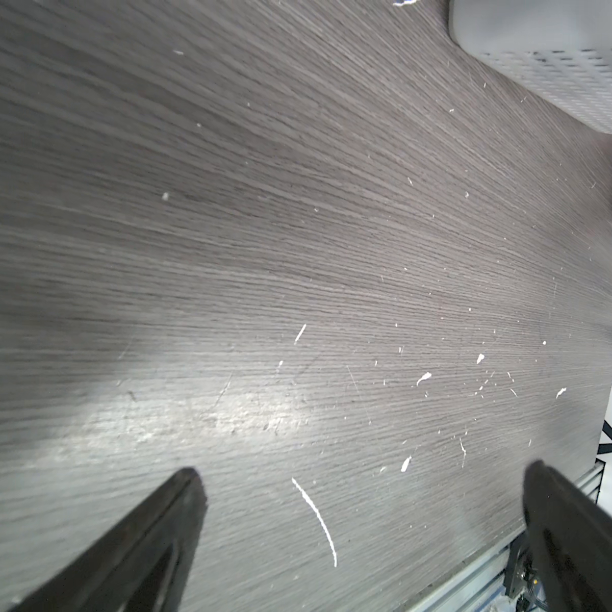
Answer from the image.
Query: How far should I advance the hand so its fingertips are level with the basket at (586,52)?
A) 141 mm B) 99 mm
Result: A) 141 mm
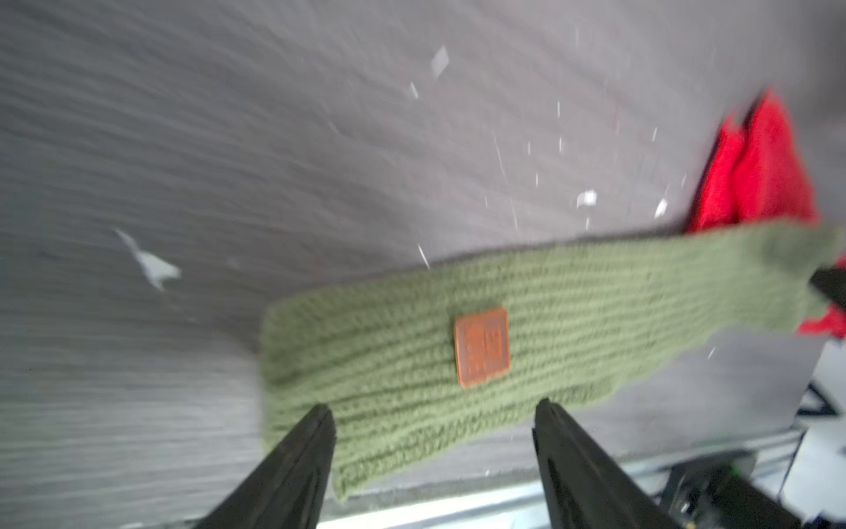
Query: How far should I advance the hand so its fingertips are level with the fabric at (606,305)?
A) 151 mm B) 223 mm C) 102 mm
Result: C) 102 mm
